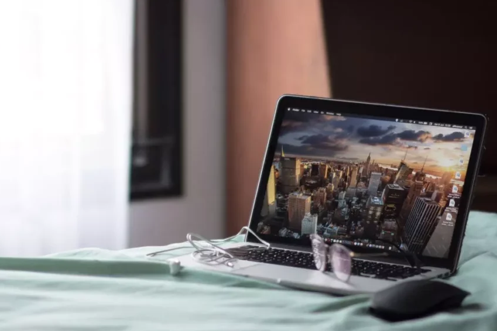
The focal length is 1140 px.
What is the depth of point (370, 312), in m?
1.270
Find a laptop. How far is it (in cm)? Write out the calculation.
Pixel: (359, 193)
Edges: (177, 258), (481, 150)
Span in pixels = sqrt((481 - 177)**2 + (258 - 150)**2) = 323 px
True span ~ 43.9 cm
Depth = focal length * true span / span in pixels = 1140 * 43.9 / 323 = 154.9 cm
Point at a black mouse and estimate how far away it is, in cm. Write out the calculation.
Pixel: (415, 300)
Edges: (370, 306), (469, 293)
Span in pixels = sqrt((469 - 370)**2 + (306 - 293)**2) = 100 px
True span ~ 11.1 cm
Depth = focal length * true span / span in pixels = 1140 * 11.1 / 100 = 126.5 cm
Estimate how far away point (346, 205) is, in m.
1.555
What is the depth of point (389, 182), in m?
1.532
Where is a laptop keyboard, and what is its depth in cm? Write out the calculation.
Pixel: (308, 262)
Edges: (229, 251), (429, 271)
Span in pixels = sqrt((429 - 229)**2 + (271 - 251)**2) = 201 px
True span ~ 26.2 cm
Depth = focal length * true span / span in pixels = 1140 * 26.2 / 201 = 148.6 cm
